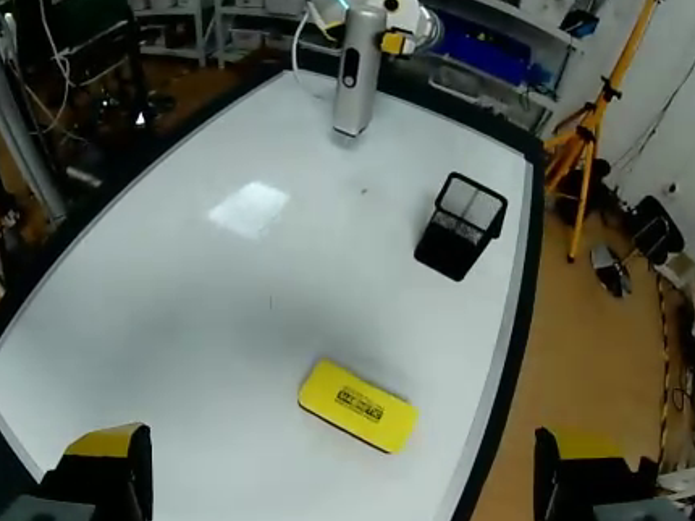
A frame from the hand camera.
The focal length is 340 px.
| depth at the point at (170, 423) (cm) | 27.7 |
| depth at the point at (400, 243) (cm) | 44.3 |
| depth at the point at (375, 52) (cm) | 36.3 |
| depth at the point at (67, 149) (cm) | 110.1 |
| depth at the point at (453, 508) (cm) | 26.0 |
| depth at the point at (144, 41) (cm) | 137.7 |
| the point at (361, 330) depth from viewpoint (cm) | 36.5 |
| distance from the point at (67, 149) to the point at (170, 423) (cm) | 153.4 |
